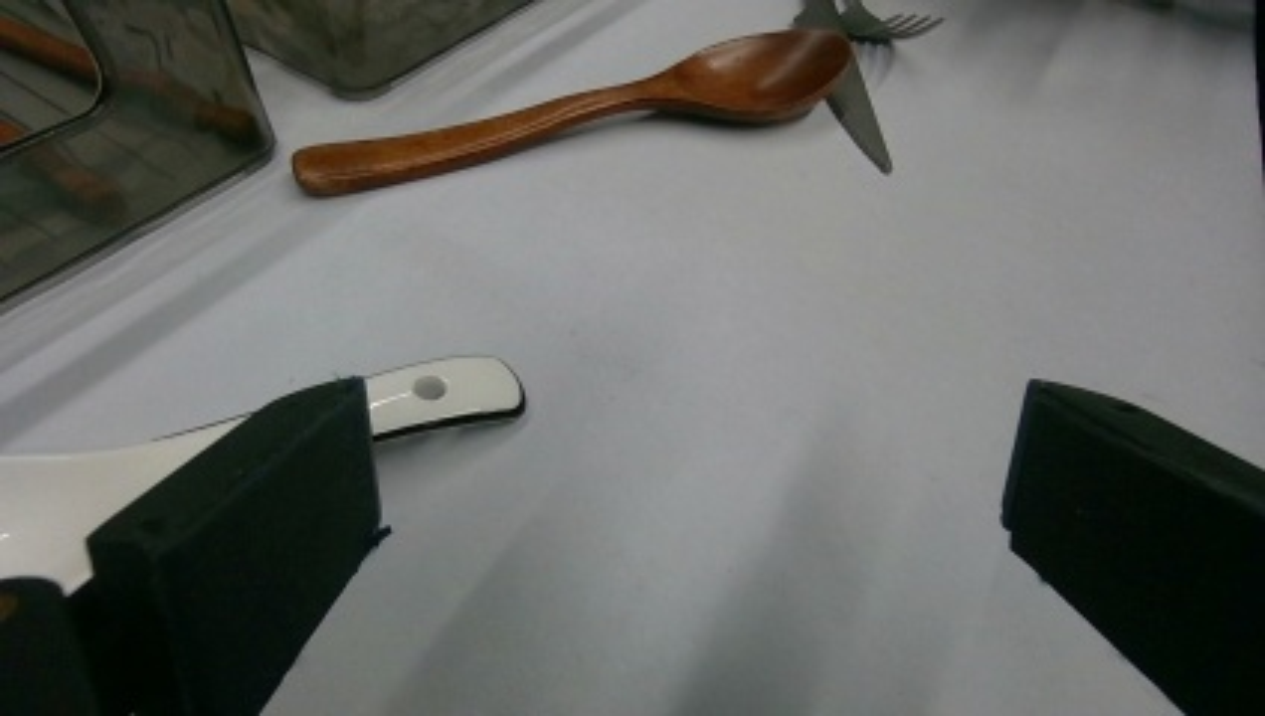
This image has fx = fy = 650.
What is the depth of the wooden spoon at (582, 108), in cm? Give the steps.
Actual size: about 17.3 cm
Edges: (294, 157), (844, 65)
Apparent size = sqrt((844 - 294)^2 + (157 - 65)^2) = 558 px
Depth = focal length * actual size / apparent size = 650 * 17.3 / 558 = 20.2 cm
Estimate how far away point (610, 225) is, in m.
0.18
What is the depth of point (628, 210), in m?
0.19
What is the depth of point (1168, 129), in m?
0.25
